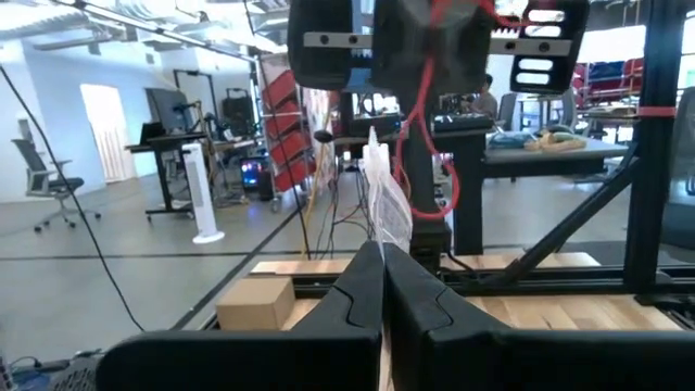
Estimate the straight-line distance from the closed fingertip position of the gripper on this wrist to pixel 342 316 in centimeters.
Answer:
5.0

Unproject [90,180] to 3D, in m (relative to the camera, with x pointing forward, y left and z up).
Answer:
(5.029, 3.749, 0.262)

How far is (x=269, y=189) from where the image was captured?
4806mm

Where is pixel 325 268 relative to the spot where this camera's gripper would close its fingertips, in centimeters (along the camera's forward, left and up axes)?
(68.1, 6.7, -13.7)

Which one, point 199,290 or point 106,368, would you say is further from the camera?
point 199,290

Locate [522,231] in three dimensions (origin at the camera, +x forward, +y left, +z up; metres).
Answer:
(2.835, -1.395, -0.266)

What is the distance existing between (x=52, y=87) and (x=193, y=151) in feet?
9.84

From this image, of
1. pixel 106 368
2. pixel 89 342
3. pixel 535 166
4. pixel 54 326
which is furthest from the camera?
pixel 54 326

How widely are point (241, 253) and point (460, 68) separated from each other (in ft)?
10.38

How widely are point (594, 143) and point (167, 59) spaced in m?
5.80

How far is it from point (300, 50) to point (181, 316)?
236.4 centimetres

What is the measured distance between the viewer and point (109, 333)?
6.791 ft

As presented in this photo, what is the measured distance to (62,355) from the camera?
190.8 centimetres

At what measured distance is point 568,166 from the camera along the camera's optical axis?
3.042ft

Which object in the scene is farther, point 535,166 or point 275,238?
point 275,238

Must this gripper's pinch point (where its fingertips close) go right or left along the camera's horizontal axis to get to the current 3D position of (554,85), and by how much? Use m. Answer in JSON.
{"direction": "right", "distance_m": 0.125}

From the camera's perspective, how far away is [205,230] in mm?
3576

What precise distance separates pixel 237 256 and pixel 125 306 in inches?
37.18

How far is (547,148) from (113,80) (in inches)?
236.40

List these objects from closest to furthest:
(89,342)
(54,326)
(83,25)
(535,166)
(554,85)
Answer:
1. (554,85)
2. (535,166)
3. (89,342)
4. (54,326)
5. (83,25)

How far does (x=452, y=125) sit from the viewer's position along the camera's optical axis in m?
0.91

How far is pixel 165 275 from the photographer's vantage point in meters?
2.83

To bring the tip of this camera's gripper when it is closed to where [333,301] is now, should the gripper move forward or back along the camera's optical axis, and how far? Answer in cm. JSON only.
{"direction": "back", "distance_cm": 4.3}

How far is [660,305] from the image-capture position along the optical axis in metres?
0.57

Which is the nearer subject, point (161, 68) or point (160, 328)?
point (160, 328)

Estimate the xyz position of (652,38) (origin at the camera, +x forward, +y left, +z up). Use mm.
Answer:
(508, -439, 234)

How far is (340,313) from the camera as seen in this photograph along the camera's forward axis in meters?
0.06
